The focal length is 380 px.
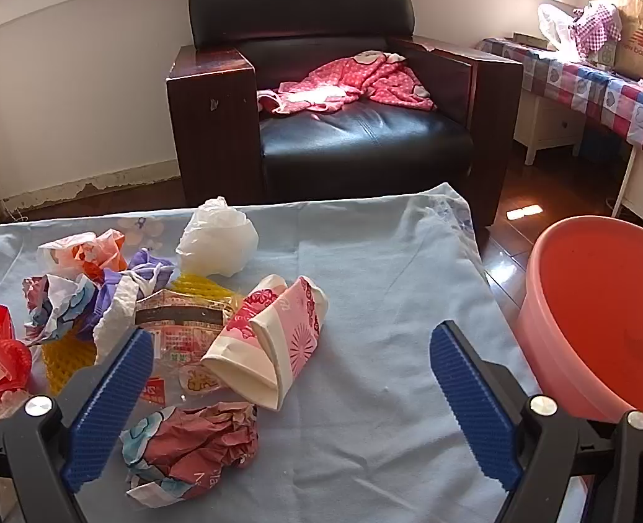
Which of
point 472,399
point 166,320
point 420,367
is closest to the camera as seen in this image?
point 472,399

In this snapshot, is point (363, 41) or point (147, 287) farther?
point (363, 41)

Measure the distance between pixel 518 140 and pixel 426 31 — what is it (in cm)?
67.1

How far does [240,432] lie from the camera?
0.584ft

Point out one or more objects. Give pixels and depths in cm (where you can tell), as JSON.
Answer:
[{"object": "white bag", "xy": [219, 241], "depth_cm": 27.6}, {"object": "black armchair", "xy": [363, 149], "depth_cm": 85.2}, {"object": "flattened pink-and-white paper cup", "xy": [278, 340], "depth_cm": 19.3}, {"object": "pink basin", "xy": [632, 322]}, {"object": "crumpled pink paper ball", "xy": [198, 446], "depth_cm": 16.5}]

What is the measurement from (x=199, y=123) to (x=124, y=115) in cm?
80.6

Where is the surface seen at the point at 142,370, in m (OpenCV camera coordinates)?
(-0.051, 0.033, 0.099)

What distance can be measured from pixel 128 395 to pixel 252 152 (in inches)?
29.64

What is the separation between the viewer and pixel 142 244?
0.328m

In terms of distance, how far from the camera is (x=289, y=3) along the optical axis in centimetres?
105.8

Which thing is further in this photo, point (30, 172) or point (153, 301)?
point (30, 172)

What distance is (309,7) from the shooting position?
42.56 inches

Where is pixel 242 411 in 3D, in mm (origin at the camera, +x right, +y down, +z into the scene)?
(-40, 79, 186)

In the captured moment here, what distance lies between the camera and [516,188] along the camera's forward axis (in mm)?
1396

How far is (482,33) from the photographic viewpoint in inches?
59.30

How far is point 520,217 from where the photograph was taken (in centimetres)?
123.2

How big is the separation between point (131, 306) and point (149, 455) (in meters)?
0.078

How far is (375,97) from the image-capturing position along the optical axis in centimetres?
106.4
